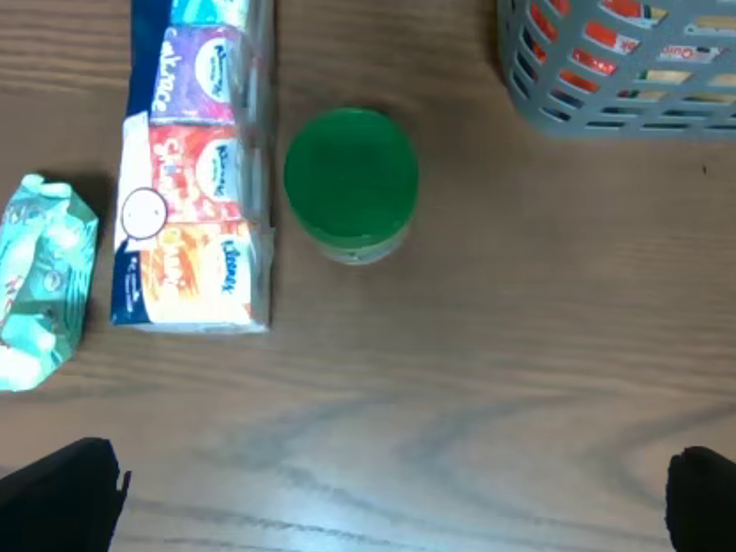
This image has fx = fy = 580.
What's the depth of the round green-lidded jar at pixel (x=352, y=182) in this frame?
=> Its depth is about 276 mm.
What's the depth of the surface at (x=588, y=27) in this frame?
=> Its depth is about 225 mm.
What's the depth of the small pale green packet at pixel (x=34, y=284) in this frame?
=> Its depth is about 317 mm.
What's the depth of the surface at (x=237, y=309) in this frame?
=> Its depth is about 298 mm.
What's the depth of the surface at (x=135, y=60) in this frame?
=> Its depth is about 314 mm.
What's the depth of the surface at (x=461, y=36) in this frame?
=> Its depth is about 373 mm.
